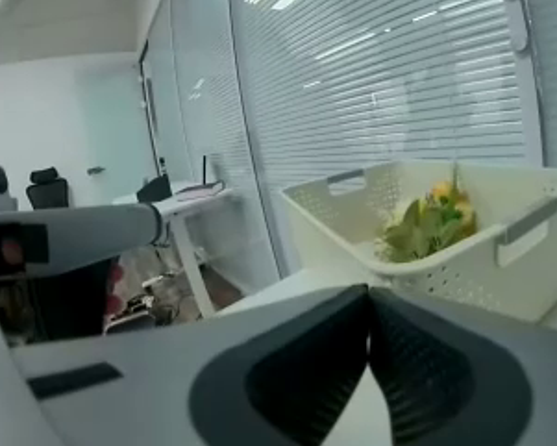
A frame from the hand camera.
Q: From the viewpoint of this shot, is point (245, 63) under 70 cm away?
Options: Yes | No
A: No
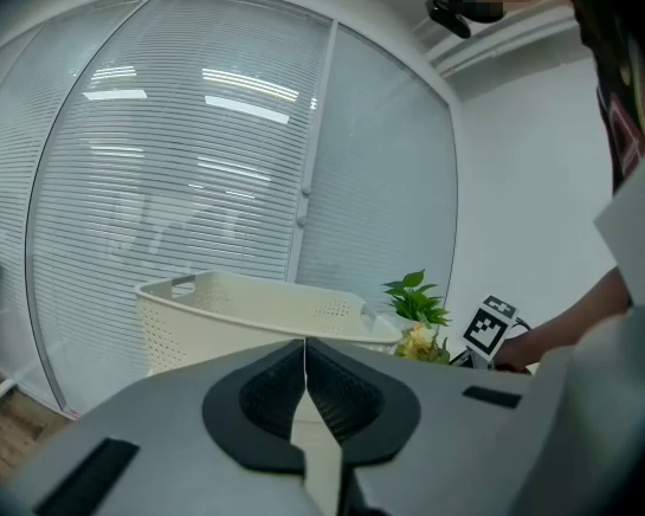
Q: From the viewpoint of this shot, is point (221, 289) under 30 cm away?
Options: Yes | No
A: No
